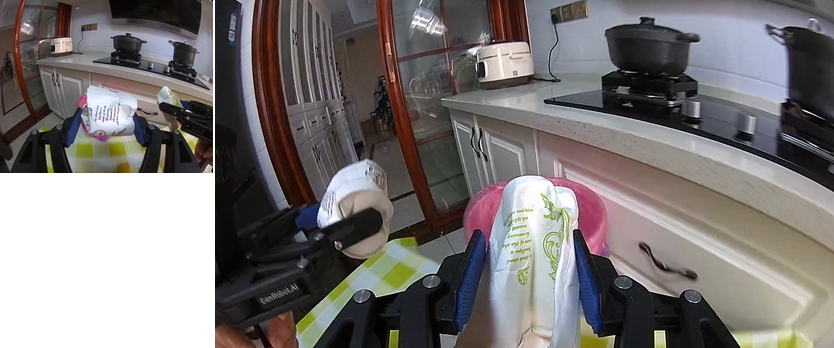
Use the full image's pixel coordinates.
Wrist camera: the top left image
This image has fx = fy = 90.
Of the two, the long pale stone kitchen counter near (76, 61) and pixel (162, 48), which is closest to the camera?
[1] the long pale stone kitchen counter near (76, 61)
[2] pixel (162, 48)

1

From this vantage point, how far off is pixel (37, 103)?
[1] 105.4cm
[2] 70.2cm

1

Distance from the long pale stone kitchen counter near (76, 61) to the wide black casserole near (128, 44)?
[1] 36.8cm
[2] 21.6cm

1

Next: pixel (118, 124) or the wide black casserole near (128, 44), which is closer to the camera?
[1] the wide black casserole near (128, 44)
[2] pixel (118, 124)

2

